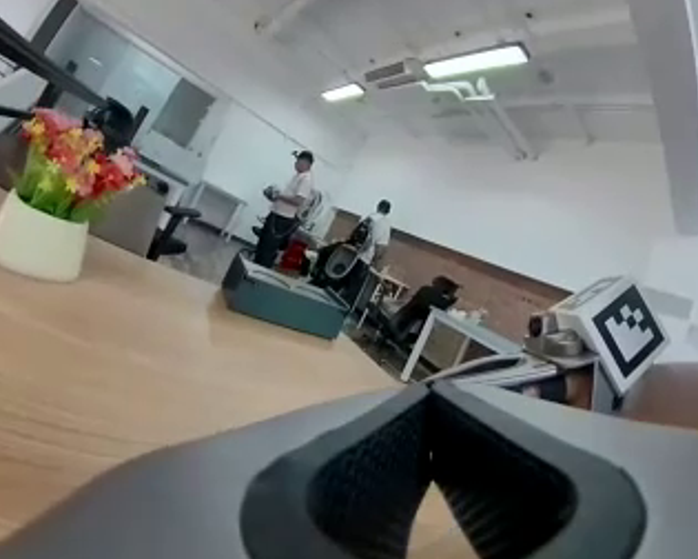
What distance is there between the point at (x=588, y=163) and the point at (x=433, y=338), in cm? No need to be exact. 263 cm
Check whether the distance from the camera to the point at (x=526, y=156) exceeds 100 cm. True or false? true
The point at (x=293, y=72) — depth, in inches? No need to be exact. 212 in
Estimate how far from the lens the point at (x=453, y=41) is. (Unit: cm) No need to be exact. 288 cm
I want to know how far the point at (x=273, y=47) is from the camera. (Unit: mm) 5131 mm
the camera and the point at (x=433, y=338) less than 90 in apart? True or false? false
